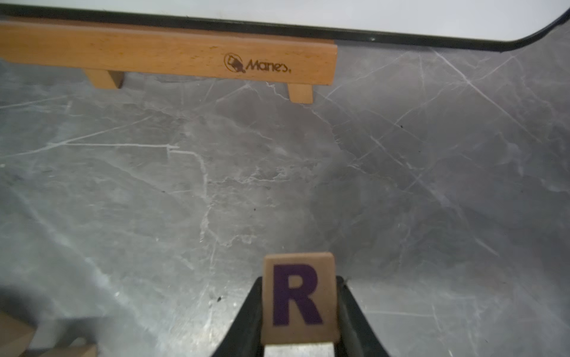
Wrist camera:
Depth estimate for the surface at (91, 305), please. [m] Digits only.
0.139
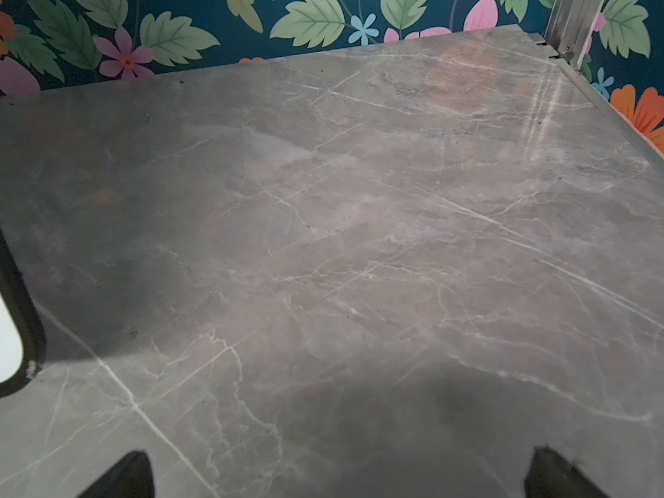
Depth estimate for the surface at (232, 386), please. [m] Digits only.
0.187
